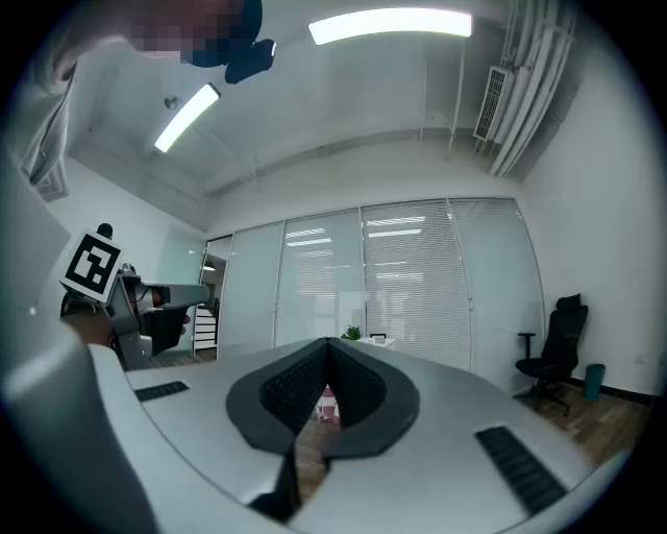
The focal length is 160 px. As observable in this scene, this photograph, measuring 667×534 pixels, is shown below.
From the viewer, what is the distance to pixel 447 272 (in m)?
1.419

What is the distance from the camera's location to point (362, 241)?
1.804 metres

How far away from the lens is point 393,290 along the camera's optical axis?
1.556 metres

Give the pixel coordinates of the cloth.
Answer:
[325, 402]

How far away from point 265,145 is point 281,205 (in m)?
1.044

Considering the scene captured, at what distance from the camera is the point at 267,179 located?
107.23 inches

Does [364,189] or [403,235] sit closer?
[403,235]

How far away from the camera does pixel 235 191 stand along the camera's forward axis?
3014mm

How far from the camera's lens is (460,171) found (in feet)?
5.310

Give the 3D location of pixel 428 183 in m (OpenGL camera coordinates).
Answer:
(1.243, 1.049, -1.726)

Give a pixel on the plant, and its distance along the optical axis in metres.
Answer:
[352,335], 1.372 metres

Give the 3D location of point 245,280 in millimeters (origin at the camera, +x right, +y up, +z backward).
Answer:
(-1317, -243, -2188)

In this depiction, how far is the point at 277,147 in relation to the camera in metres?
2.088

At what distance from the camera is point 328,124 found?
1771 mm

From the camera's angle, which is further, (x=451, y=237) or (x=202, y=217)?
(x=202, y=217)

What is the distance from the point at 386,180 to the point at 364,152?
0.727m

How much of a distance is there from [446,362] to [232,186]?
4.741 meters

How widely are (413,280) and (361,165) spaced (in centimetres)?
180.3

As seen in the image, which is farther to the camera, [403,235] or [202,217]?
[202,217]
